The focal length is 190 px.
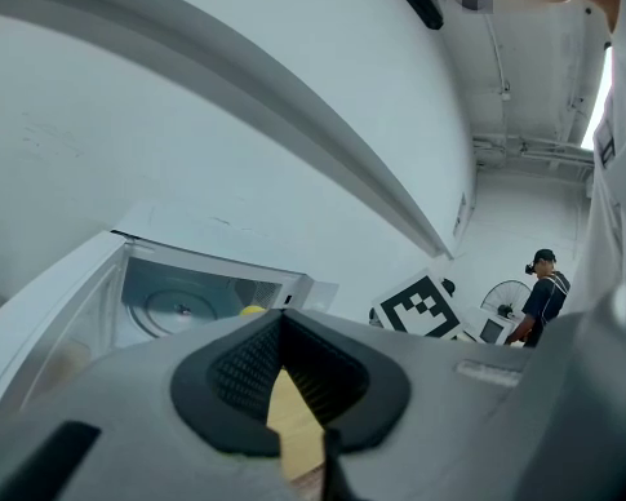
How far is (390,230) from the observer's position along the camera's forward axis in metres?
1.370

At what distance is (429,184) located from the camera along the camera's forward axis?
4.122 feet

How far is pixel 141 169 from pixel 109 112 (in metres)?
0.196

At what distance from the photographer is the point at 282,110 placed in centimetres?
59.0

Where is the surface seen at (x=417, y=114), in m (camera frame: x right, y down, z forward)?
(0.649, -0.761, 0.932)

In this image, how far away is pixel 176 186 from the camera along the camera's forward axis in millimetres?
469

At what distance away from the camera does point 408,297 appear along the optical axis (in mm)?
170

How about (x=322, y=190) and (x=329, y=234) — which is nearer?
(x=322, y=190)

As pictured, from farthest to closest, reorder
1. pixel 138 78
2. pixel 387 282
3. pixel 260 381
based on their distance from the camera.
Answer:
pixel 387 282, pixel 138 78, pixel 260 381

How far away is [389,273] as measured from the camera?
1589mm

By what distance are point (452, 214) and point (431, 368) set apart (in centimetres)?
245.8

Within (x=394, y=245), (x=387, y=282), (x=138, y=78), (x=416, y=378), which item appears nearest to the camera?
(x=416, y=378)

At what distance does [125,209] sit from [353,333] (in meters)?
0.646

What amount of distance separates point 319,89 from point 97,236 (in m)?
0.670

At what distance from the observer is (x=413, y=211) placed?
1342 millimetres

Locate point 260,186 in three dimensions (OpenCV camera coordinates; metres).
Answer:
(-0.186, -0.228, 0.650)

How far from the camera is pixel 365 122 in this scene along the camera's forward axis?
26.29 inches

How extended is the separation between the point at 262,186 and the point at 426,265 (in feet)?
7.497

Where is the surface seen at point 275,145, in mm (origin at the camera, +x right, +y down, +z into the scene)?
(-128, -381, 628)

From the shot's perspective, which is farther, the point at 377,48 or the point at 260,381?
the point at 377,48

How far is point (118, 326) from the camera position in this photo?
233mm

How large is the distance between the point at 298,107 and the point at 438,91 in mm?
1301
